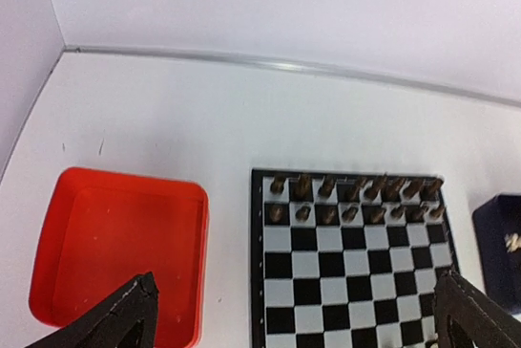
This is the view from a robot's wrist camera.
For this image, determine the depth of the orange tray at (114, 251). (in cm) Format: JSON
Answer: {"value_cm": 32.6}
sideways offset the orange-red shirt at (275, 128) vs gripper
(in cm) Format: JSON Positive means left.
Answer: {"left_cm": null}
Find the board. Give the pixel, then the depth in cm. Format: JSON
Answer: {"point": [352, 289], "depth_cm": 34.6}
